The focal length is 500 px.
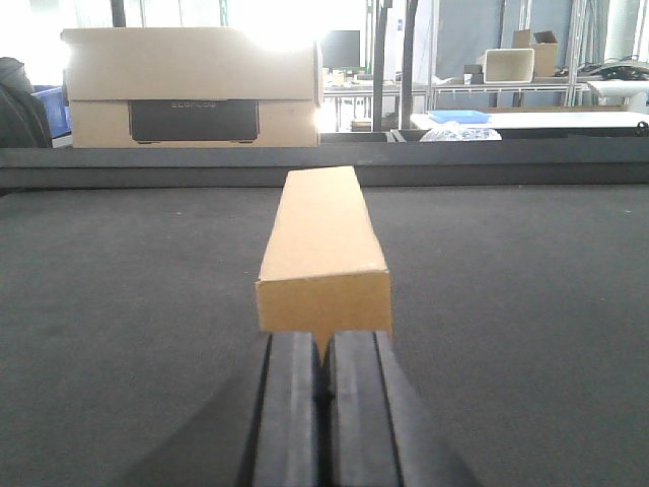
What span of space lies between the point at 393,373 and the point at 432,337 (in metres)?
0.363

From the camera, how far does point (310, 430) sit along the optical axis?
0.081 m

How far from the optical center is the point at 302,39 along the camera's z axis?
2.976ft

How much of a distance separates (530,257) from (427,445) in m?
0.583

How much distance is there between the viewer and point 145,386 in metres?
0.383

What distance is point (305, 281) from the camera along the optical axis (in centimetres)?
19.1

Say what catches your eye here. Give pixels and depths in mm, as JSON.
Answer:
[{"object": "dark panel", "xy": [194, 121], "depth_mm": 952}, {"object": "package", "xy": [325, 255], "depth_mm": 212}]

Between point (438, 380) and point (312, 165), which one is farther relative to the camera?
point (312, 165)

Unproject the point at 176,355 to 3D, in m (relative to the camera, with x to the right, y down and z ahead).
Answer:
(-0.114, 0.113, 0.423)

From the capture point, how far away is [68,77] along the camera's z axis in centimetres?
95.0

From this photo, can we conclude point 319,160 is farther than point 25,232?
Yes

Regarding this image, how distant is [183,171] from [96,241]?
0.293 m

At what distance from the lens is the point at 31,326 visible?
0.475 meters

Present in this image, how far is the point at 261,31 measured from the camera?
0.918 meters

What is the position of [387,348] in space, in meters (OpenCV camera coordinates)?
(0.015, 0.026, 0.102)

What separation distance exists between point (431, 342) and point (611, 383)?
0.133 metres

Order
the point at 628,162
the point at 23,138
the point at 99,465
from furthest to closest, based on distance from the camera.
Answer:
the point at 23,138 > the point at 628,162 > the point at 99,465

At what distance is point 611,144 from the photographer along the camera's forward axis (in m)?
0.923
